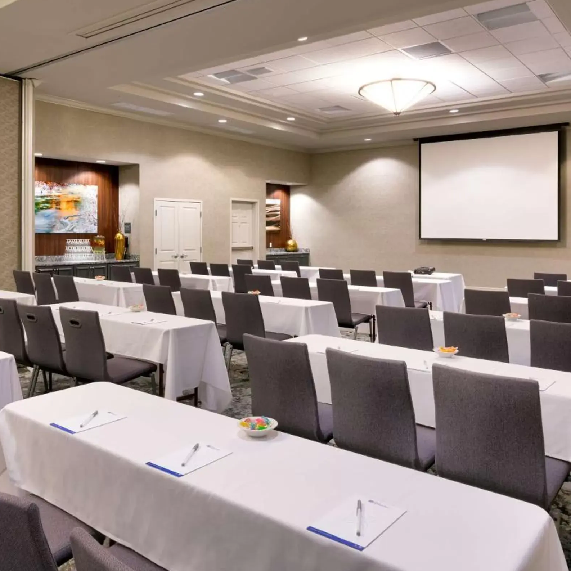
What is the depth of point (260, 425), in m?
2.066
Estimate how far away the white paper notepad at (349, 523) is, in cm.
146.5
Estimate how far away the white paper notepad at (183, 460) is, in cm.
184.5
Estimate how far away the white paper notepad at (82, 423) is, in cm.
219.5
